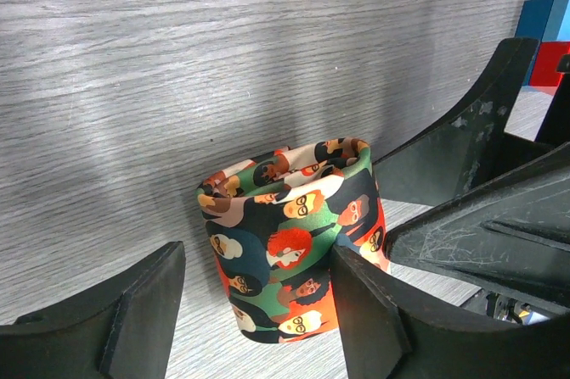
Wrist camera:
To reach the red block, the hand has to go right.
Projected onto the approach axis, the distance from the fingertips to the red block comes to 0.17 m.
